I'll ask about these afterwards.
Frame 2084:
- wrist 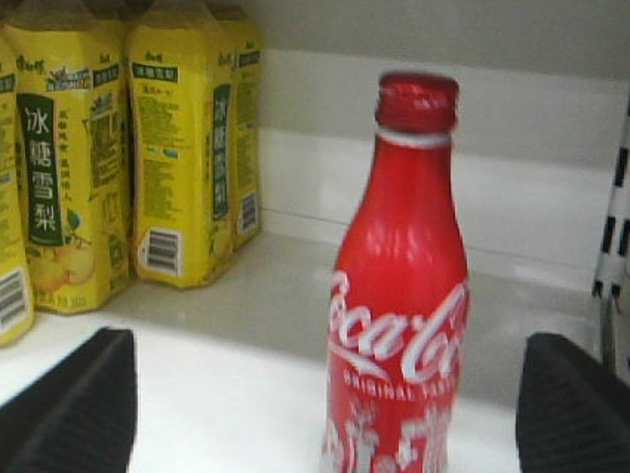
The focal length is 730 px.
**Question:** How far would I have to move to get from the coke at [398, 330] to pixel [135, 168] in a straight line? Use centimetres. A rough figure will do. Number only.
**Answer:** 28

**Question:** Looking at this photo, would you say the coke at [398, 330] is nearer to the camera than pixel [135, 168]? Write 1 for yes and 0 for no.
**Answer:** 1

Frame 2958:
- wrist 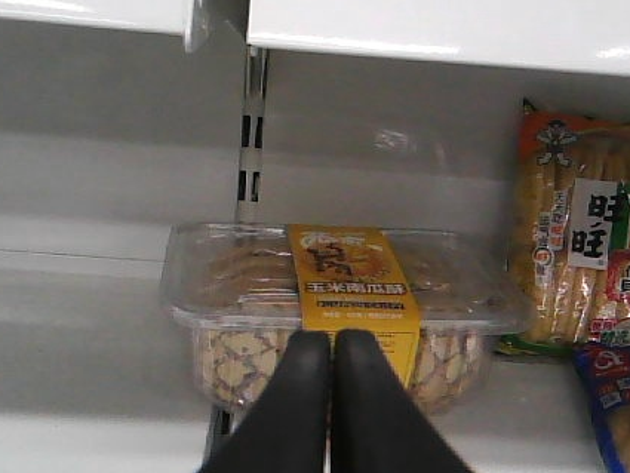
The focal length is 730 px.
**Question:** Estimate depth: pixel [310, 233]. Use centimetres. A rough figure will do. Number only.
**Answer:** 55

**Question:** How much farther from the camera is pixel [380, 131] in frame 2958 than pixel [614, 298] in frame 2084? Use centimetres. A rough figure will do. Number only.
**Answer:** 10

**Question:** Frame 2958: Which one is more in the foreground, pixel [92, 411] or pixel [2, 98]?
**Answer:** pixel [92, 411]

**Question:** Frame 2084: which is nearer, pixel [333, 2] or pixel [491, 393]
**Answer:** pixel [491, 393]

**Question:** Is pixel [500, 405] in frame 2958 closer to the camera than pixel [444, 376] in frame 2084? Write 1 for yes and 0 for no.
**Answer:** 0

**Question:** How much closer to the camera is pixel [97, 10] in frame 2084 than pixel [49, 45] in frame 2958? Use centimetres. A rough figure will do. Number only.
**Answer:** 12

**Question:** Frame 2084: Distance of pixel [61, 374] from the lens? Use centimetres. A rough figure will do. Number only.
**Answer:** 10

